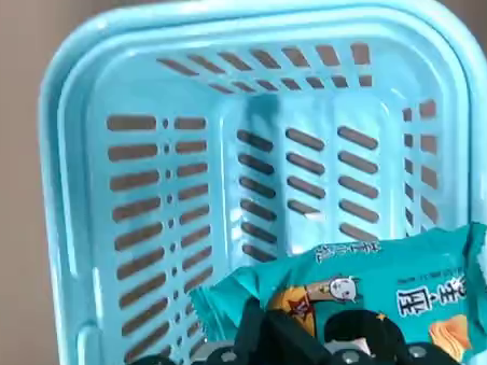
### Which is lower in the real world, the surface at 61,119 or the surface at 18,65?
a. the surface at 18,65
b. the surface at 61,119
a. the surface at 18,65

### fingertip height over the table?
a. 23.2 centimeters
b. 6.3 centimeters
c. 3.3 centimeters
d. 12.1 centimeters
a. 23.2 centimeters

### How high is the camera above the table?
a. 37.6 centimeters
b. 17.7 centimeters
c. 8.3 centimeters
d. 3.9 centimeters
a. 37.6 centimeters

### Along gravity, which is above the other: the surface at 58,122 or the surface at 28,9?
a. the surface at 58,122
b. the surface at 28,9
a. the surface at 58,122

